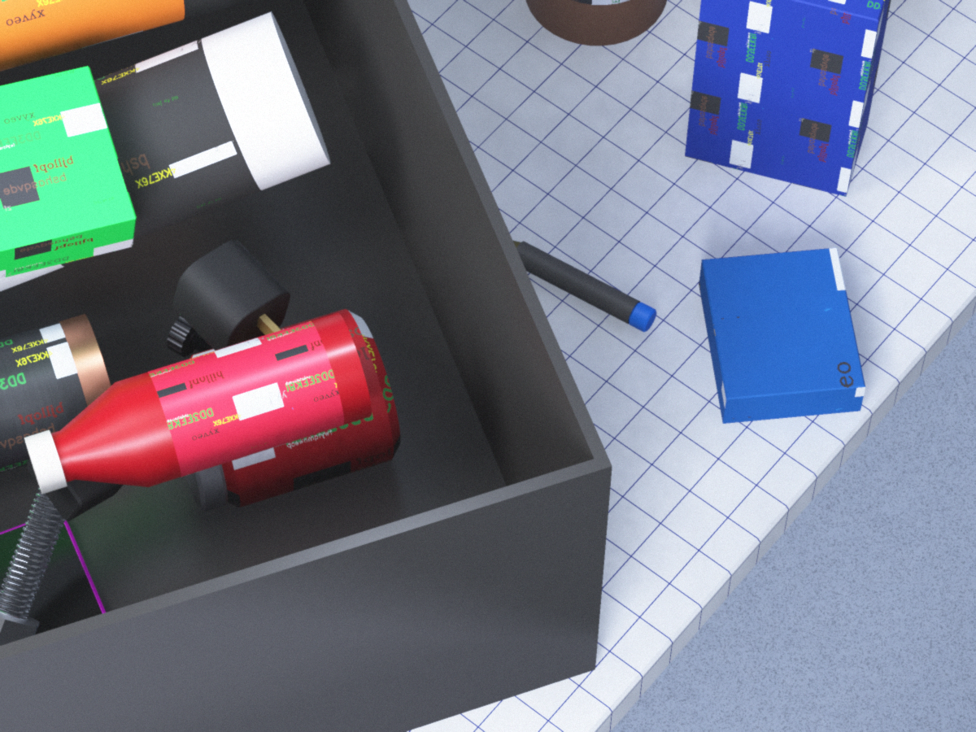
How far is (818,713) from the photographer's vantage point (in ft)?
8.004

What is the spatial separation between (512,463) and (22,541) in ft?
0.865

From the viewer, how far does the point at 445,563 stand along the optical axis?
58.89 inches

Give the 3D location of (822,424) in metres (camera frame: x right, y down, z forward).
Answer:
(0.187, 0.032, 1.741)

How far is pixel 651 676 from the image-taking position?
1.678 metres

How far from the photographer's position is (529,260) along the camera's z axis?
178.1cm

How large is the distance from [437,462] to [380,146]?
0.627 ft

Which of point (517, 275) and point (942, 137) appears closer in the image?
point (517, 275)

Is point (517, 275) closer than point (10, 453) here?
Yes

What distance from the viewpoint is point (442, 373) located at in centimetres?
175.3

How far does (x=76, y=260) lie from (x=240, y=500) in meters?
0.160

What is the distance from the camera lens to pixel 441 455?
67.92 inches

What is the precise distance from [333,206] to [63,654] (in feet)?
1.478

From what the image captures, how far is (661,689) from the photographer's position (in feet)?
8.037

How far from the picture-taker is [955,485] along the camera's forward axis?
254.7 cm

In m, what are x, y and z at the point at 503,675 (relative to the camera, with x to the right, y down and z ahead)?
(0.008, 0.161, 1.626)

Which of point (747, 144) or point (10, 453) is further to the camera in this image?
point (747, 144)
